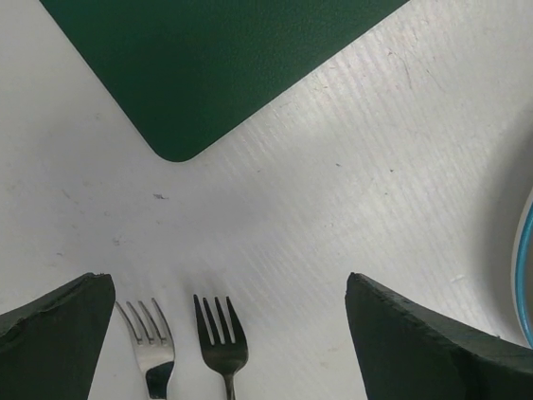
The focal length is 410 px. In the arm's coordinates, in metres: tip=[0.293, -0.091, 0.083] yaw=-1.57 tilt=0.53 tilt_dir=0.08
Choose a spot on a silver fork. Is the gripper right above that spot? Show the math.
Silver fork: pixel (150, 334)
Spot straight below the gripper: (234, 234)
Offset right in the picture ≈ -0.048 m
Offset up in the picture ≈ -0.061 m
Picture right, in the arm's axes = (cos(yaw), sin(yaw)) = (cos(-1.57), sin(-1.57)) = (0.001, -1.000)
Picture up, in the arm's axes = (-sin(yaw), cos(yaw)) = (1.000, 0.001)
Move = offset right × picture right + offset up × picture up = -0.048 × (0.001, -1.000) + (-0.061) × (1.000, 0.001) = (-0.061, 0.048) m
Goal = tip + move = (0.293, -0.091) + (-0.061, 0.048) = (0.232, -0.043) m
Distance to move = √((-0.061)² + 0.048²) = 0.078 m
Lined up (within 0.02 m)? 0.078 ≥ 0.02, so no
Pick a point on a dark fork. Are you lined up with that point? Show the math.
Dark fork: pixel (225, 353)
Spot straight below the gripper: (234, 234)
Offset right in the picture ≈ -0.005 m
Offset up in the picture ≈ -0.071 m
Picture right, in the arm's axes = (cos(yaw), sin(yaw)) = (cos(-1.57), sin(-1.57)) = (0.001, -1.000)
Picture up, in the arm's axes = (-sin(yaw), cos(yaw)) = (1.000, 0.001)
Move = offset right × picture right + offset up × picture up = -0.005 × (0.001, -1.000) + (-0.071) × (1.000, 0.001) = (-0.071, 0.005) m
Goal = tip + move = (0.293, -0.091) + (-0.071, 0.005) = (0.222, -0.086) m
Distance to move = √((-0.071)² + 0.005²) = 0.071 m
Lined up (within 0.02 m)? 0.071 ≥ 0.02, so no
